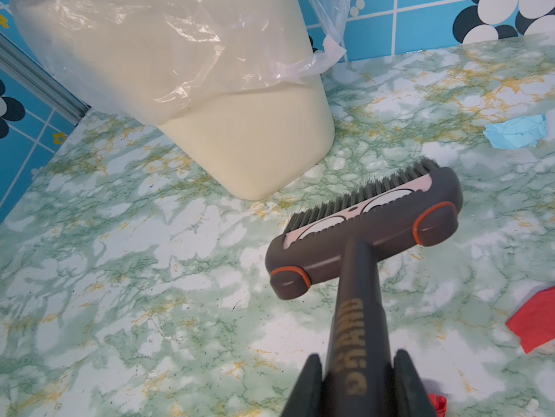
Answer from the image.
> Camera distance of the light blue scrap seen at x=517, y=132? Roughly is fine. Tell me briefly.
29 centimetres or so.
> Camera distance of the cream bin seen at x=193, y=65? Roughly is fine. Tell me briefly.
26 centimetres or so.
> how much deeper in the frame is the spot at x=97, y=161 than the grey brush seen at x=362, y=221
Roughly is fine. Tell me briefly.
About 52 centimetres further away.
> So is the spot at x=539, y=347 further from the camera than 40 centimetres, would you say? (yes/no)
No.
> Give the 3D distance separating the grey brush seen at x=362, y=221 and the spot at x=156, y=314. Roughly is fine. Tell me briefly.
Roughly 35 centimetres in a straight line.
> how far is the light blue scrap seen at x=517, y=132 from the cream bin seen at x=193, y=65 in real life
Roughly is fine. Tell me briefly.
approx 35 centimetres
